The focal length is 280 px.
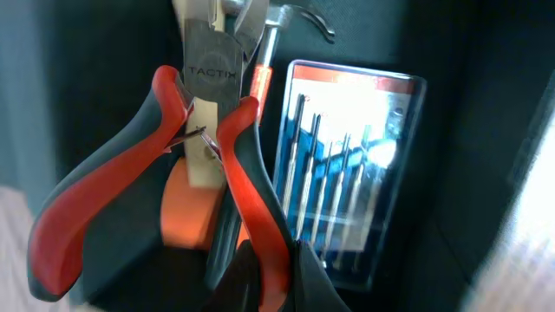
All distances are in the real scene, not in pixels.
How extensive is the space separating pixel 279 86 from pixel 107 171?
0.335 ft

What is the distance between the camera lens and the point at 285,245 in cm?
8.4

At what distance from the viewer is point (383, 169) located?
0.519 feet

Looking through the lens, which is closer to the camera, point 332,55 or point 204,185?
point 332,55

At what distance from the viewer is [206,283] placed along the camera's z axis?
17.4 centimetres

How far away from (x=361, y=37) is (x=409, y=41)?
0.03 meters

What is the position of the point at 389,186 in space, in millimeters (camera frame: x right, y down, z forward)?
(63, 17, 160)

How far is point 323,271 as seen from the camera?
7.1 centimetres

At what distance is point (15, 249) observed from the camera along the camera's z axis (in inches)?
11.53

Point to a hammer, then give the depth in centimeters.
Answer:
[278,16], 14.7 centimeters

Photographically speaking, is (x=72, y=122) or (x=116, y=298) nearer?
(x=72, y=122)

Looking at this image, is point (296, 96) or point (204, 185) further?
point (204, 185)

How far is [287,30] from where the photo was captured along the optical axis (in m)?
0.16

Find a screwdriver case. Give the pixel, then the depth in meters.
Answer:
(347,173), 0.161 meters

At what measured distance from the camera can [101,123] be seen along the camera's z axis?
0.449ft

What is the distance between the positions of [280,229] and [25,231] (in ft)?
1.07

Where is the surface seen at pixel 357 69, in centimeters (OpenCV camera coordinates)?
(4.1, -4.6, 14.8)

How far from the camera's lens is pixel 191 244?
0.650ft

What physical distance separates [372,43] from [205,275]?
169 mm

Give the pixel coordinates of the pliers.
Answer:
(212, 78)
